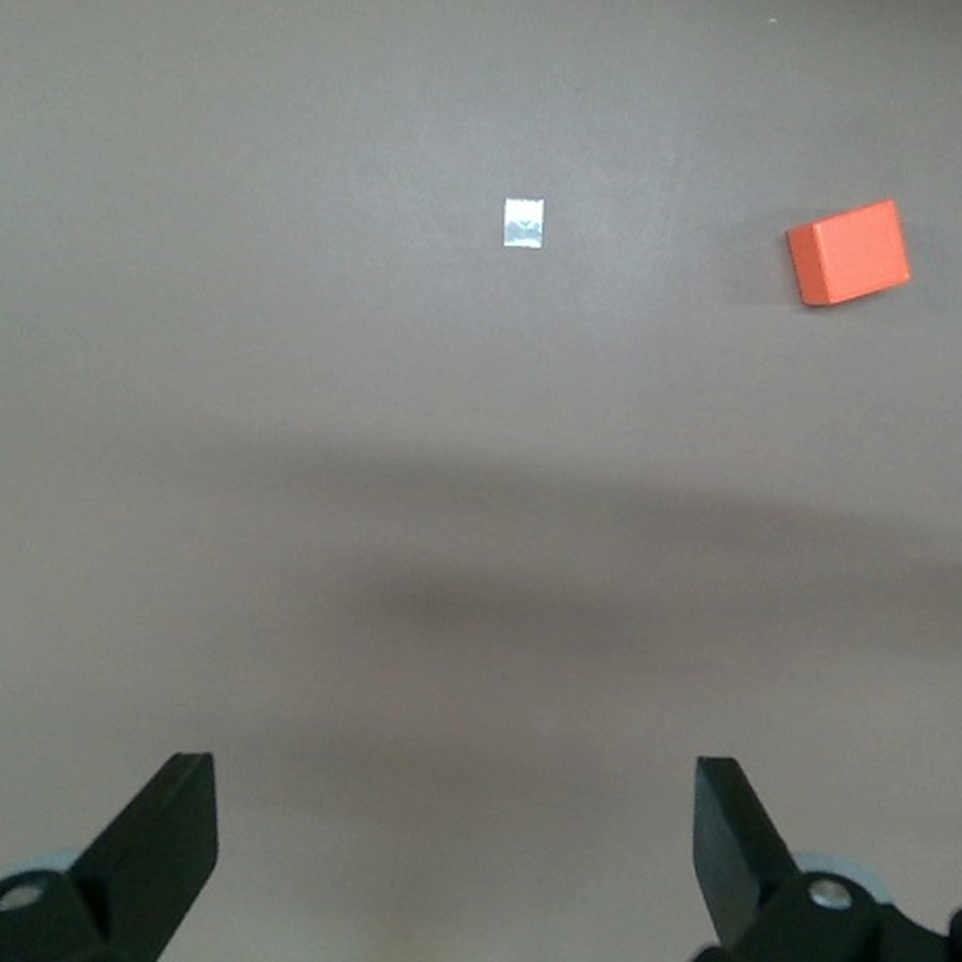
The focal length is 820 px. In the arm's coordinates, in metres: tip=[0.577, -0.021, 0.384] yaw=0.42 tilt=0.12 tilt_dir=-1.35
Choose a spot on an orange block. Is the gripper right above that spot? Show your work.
Orange block: pixel (849, 257)
Where the gripper would land: (507, 440)
Error right in the image ≈ 0.202 m
Error up in the image ≈ 0.114 m
Image right, in the arm's axes = (cos(yaw), sin(yaw)) = (cos(0.42), sin(0.42)) = (0.913, 0.408)
Image up, in the arm's axes = (-sin(yaw), cos(yaw)) = (-0.408, 0.913)
Move = error right · image right + error up · image up = 0.202 · (0.913, 0.408) + 0.114 · (-0.408, 0.913) = (0.138, 0.186) m
Goal = tip + move = (0.577, -0.021) + (0.138, 0.186) = (0.715, 0.165) m
Distance to move = √(0.138² + 0.186²) = 0.232 m
Lined up (within 0.02 m)? 0.232 ≥ 0.02, so no
